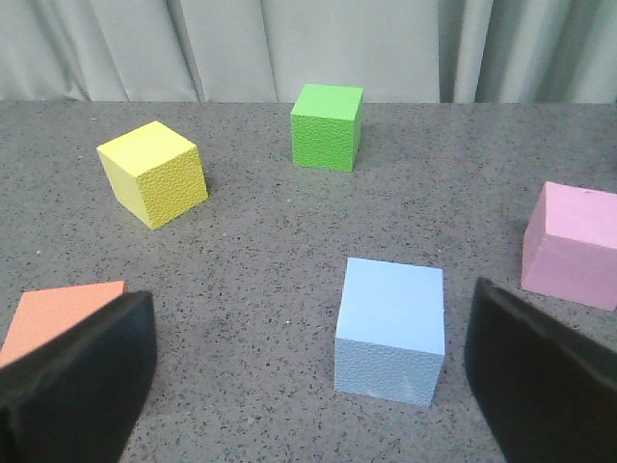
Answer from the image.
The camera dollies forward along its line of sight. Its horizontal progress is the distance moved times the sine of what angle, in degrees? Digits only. 46
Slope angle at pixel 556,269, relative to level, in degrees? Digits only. 90
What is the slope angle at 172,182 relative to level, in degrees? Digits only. 90
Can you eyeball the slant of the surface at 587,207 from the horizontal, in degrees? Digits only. 1
